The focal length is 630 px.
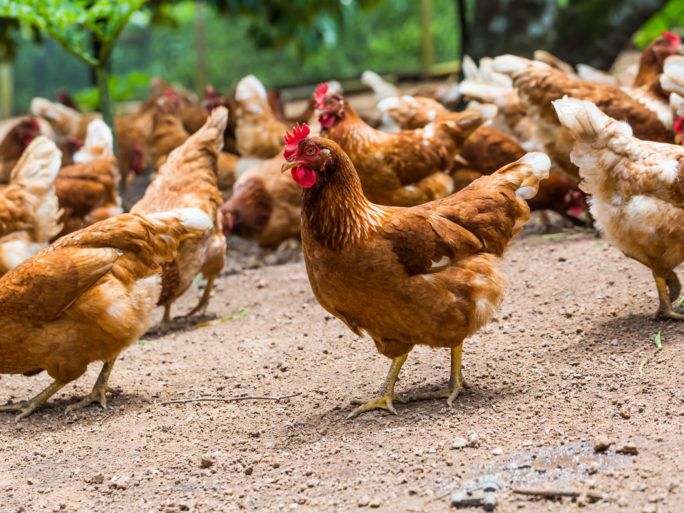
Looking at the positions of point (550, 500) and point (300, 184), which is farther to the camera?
point (300, 184)

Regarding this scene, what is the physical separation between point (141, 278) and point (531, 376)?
2.37 m

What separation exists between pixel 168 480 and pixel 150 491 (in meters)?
0.10

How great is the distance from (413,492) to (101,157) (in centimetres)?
559

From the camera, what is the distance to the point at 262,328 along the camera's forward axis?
16.0 ft

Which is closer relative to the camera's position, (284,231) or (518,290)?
(518,290)

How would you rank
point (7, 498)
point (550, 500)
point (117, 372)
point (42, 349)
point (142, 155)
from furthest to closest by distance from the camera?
point (142, 155), point (117, 372), point (42, 349), point (7, 498), point (550, 500)

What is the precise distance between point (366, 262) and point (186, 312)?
3.15 meters

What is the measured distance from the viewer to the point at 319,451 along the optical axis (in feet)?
9.74

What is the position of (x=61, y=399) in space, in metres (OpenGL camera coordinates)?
(-1.80, -0.92, -4.04)

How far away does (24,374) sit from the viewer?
3837 millimetres

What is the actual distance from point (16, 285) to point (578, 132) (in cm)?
340

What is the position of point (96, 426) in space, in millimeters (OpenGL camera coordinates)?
(-1398, -967, -3580)

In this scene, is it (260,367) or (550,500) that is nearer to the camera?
(550,500)

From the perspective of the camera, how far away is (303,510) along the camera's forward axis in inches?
98.2

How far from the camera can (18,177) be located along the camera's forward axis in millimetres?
5716

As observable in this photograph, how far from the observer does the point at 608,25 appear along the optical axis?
818 centimetres

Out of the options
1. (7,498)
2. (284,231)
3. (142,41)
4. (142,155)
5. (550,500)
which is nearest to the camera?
(550,500)

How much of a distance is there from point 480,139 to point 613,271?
88.2 inches

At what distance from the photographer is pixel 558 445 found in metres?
2.69

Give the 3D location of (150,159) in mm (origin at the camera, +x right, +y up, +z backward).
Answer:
(-2927, 1491, -9647)

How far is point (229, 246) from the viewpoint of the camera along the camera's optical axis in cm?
805

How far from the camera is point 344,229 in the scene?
3.05 m
